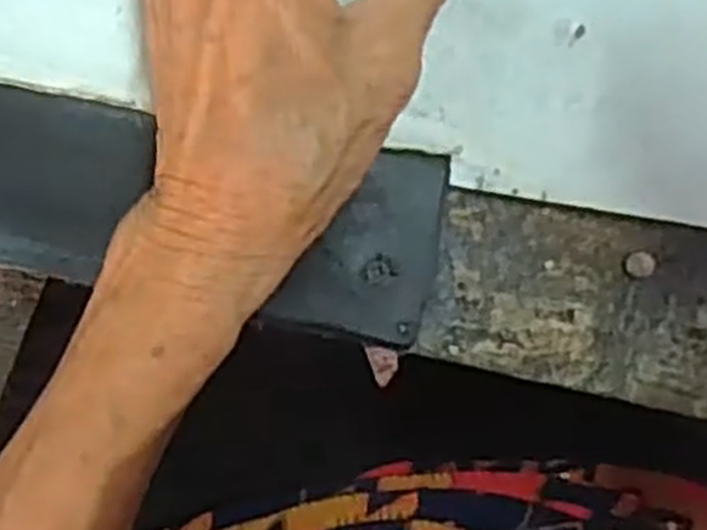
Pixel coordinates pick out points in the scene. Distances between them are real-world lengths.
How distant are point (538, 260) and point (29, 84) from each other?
160 mm

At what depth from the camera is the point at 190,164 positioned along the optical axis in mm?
221

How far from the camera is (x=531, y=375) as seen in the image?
303 millimetres

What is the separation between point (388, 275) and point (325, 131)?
72 mm

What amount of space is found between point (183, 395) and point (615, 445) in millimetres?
288

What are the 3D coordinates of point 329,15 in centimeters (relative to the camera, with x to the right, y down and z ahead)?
(-0.6, -5.8, 21.9)

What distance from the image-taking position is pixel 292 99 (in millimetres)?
217

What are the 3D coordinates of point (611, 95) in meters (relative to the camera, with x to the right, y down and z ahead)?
(0.072, -0.051, 0.303)

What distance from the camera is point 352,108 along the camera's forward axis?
223mm

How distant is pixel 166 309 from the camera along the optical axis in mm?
223

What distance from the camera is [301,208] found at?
0.22 meters

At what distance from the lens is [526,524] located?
35.3cm

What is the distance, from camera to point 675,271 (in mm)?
314

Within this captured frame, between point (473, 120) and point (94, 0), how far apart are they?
0.12m

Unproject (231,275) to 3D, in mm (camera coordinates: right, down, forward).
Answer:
(-29, 2, 222)

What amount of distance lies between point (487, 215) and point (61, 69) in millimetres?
134

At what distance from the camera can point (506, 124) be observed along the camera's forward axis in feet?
0.97
